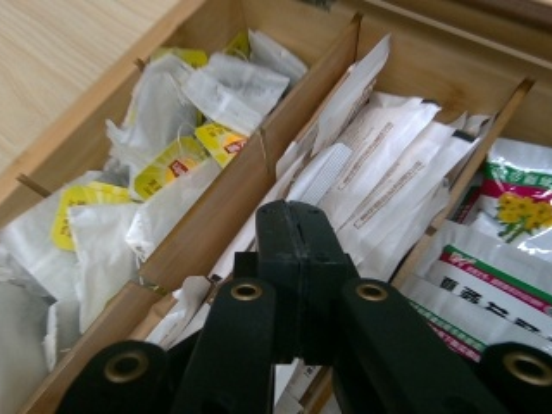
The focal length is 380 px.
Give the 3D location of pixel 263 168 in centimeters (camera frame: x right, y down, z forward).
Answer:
(-0.6, -1.6, 15.7)

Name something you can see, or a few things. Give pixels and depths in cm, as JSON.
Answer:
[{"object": "white sachets", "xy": [382, 163], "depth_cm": 15.4}]

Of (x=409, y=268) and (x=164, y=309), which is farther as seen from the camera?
(x=164, y=309)

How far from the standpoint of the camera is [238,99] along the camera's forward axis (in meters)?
0.180

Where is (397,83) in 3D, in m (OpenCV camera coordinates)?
(0.054, -0.056, 0.172)

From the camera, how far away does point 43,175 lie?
0.151 meters

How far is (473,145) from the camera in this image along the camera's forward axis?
0.442 feet

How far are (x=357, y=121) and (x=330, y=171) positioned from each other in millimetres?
40

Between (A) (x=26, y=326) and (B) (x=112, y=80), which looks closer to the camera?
(A) (x=26, y=326)

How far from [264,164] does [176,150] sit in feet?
0.123

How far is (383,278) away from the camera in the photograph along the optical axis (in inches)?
4.92

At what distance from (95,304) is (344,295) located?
0.353 feet

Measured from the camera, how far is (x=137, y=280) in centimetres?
12.7

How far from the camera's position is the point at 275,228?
99 mm

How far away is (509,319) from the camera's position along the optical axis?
0.123 m

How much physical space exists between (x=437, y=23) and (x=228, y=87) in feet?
0.304

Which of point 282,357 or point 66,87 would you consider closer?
point 282,357

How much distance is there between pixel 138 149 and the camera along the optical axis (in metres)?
0.149
